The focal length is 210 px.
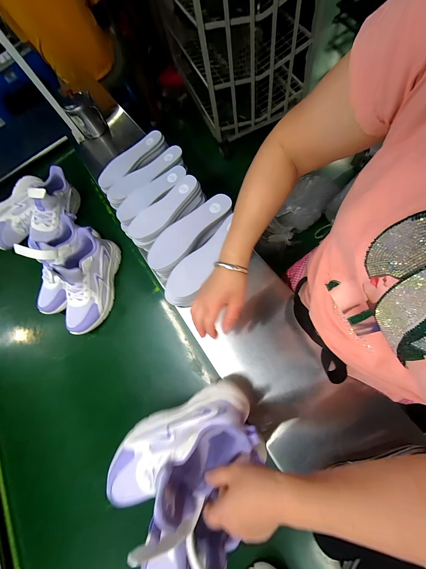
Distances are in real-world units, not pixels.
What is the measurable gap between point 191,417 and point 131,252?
469 mm

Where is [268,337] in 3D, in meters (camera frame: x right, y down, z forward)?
(0.117, 0.113, 0.450)

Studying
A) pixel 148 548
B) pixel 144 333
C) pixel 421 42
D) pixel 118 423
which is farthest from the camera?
pixel 144 333

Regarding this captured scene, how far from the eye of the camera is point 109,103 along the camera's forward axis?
0.925 metres

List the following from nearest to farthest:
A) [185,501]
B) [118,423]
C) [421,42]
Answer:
[421,42], [185,501], [118,423]

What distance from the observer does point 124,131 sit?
2.639ft

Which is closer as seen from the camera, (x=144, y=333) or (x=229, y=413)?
(x=229, y=413)

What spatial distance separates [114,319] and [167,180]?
384mm

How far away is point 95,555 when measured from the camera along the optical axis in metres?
0.470

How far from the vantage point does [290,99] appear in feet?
4.656

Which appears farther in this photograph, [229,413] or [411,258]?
[229,413]

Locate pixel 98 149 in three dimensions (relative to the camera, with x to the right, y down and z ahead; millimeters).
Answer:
(-448, -529, 829)

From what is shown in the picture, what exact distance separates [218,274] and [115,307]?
0.390 m

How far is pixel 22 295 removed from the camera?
2.565 ft

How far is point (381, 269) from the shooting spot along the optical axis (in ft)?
0.670

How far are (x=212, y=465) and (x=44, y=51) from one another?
6.137 ft

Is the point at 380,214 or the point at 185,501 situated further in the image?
the point at 185,501

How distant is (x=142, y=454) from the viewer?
333 millimetres

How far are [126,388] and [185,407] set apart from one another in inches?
6.35

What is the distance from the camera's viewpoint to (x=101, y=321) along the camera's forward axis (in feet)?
1.815

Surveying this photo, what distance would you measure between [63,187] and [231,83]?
112.0 centimetres

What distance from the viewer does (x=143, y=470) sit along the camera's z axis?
0.324m

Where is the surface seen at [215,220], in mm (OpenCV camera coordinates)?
(5, -150, 491)
